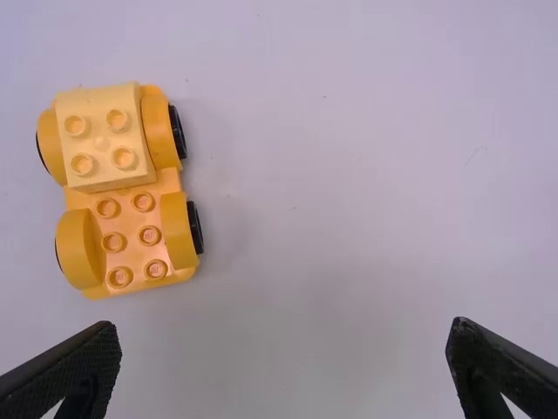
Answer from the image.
Operator: Is the arm lined up on the car at (123, 187), give or take 0.04 m? Return a boolean.
Robot: False
Operator: Tell me how much farther the gripper must advance to line up with the car at (123, 187).
Robot: 0.071 m.
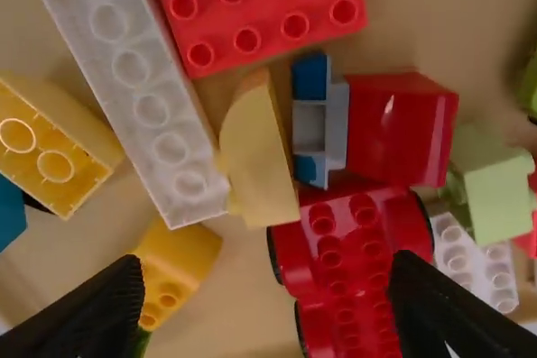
Operator: Is the arm lined up on the red brick at (263, 5), give or take 0.03 m? Return a boolean.
Robot: False
Operator: Tell me how much farther the gripper must advance to line up with the long white brick at (136, 87).
Robot: 0.055 m.
